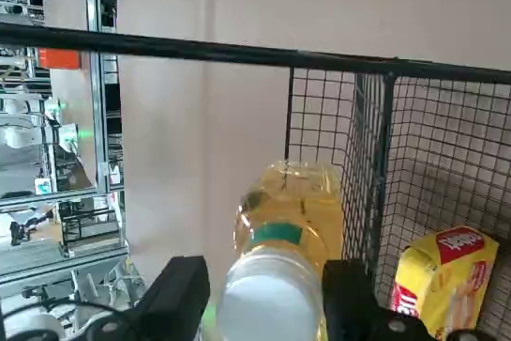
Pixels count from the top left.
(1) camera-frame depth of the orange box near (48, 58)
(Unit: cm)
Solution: Estimated at 194.8 cm.
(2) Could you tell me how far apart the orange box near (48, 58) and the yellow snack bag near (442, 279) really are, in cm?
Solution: It's about 228.9 cm.
